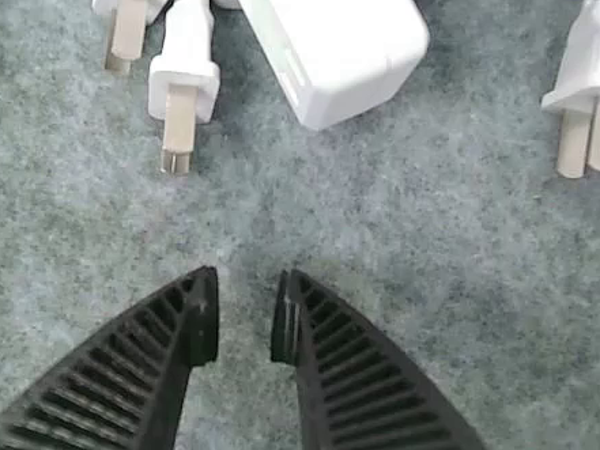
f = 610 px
### distance pixel (517,192) and pixel (214,87)
A. 0.073 m
B. 0.047 m
C. 0.019 m
D. 0.030 m
A

### From where the camera stands, is pixel (200,321) or pixel (34,312) closer?
A. pixel (34,312)
B. pixel (200,321)
B

### I want to know how far pixel (558,144) is from the camera.
A. 0.146 m
B. 0.211 m
C. 0.100 m
A

### Along the viewing direction, how far away is pixel (214,87)?
A. 0.128 m
B. 0.075 m
A

### how far is it pixel (34,312) to pixel (558,144)
A. 0.839 m
B. 0.445 m
C. 0.236 m
D. 0.125 m
D

### How far is pixel (517,192) from where the picture was taken?
A. 0.216 m
B. 0.143 m
B

### Where along the depth axis is pixel (229,136), counting from the camera?
A. 0.306 m
B. 0.140 m
B

